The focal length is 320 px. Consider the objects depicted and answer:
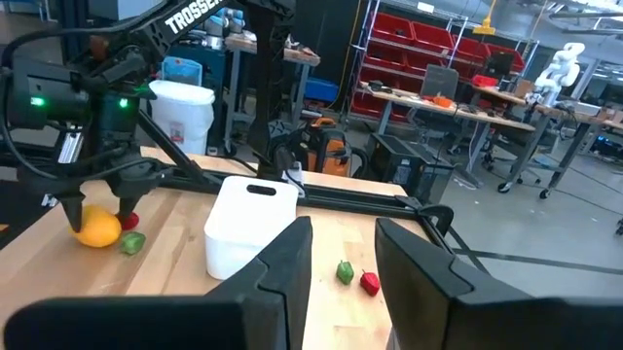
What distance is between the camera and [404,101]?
339.1cm

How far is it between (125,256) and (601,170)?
22.962ft

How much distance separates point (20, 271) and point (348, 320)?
446 mm

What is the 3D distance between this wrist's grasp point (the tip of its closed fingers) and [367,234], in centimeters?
57.5

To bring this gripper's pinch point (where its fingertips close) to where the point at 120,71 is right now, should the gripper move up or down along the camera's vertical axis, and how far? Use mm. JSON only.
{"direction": "up", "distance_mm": 147}

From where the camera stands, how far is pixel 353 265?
56.5 cm

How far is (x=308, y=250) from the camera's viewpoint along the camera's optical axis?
88 millimetres

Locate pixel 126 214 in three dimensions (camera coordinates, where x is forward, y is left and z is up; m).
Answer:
(0.490, 0.293, -0.058)

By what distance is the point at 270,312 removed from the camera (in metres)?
0.05

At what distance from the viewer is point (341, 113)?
15.552 ft

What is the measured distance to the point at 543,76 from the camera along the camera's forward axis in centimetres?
337.8

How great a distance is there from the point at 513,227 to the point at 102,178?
344.6cm

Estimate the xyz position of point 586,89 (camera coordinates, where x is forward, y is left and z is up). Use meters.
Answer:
(4.022, -3.536, 1.131)

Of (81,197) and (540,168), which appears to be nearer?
(81,197)

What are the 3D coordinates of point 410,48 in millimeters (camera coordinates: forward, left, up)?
(4423, -1378, 1828)

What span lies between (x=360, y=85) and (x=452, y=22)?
1799 millimetres

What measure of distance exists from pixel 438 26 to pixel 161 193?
4.85 meters

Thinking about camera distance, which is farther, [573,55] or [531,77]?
[531,77]

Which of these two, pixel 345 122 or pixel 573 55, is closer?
pixel 573 55

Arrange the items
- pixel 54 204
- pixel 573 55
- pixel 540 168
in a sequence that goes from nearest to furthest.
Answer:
pixel 54 204 → pixel 573 55 → pixel 540 168

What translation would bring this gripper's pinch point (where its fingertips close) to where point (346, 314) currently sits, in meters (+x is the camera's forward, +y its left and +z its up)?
(0.352, -0.038, -0.184)

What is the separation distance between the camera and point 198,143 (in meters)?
2.38

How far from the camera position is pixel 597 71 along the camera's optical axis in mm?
4133

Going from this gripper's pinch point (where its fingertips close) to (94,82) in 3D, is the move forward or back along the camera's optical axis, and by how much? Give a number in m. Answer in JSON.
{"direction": "forward", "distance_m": 0.257}

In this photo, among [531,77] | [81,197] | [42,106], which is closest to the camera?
[42,106]

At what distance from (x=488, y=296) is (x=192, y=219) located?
593 millimetres

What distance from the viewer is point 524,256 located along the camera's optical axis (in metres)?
2.55
